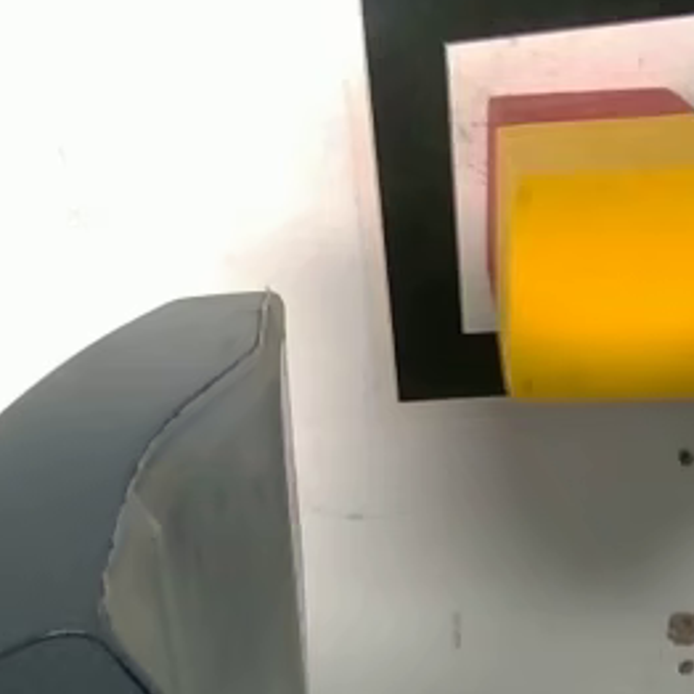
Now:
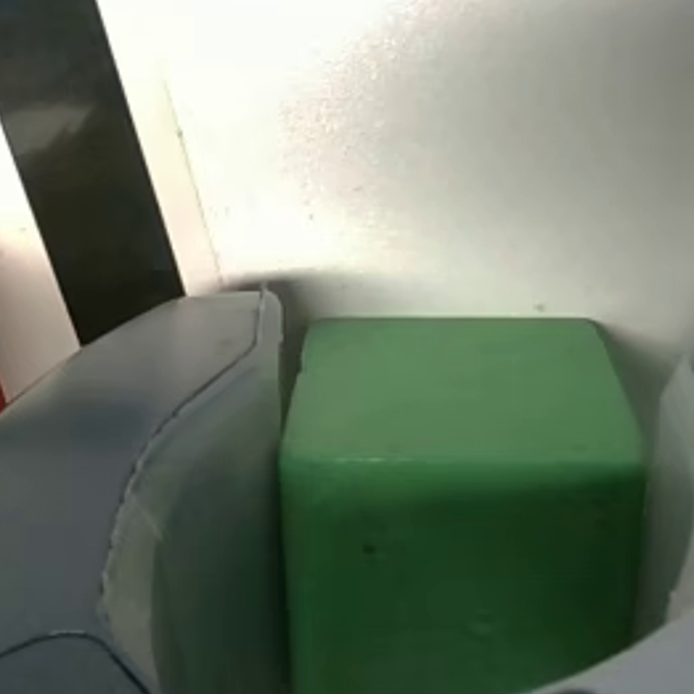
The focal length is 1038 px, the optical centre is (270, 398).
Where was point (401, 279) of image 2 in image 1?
out of view
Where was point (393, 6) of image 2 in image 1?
out of view
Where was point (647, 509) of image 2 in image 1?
out of view
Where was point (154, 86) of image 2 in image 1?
out of view
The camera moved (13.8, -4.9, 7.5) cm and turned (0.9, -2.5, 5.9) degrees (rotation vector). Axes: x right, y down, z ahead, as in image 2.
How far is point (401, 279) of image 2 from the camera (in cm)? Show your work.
Same point in image 1: out of view, so can't triangulate
Estimated depth ≈ 14.5 cm
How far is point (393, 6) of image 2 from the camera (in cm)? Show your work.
Same point in image 1: out of view, so can't triangulate
Estimated depth ≈ 12.9 cm
